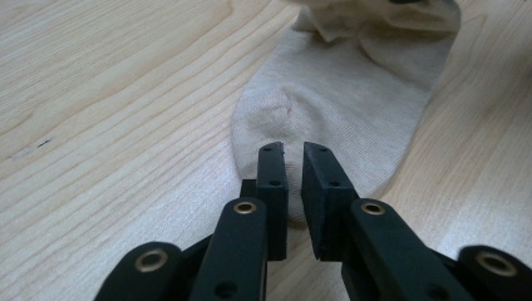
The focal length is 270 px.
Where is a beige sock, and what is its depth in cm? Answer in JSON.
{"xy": [336, 94], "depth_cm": 11.9}
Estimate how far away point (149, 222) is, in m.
0.104
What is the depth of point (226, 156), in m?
0.112
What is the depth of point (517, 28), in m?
0.165
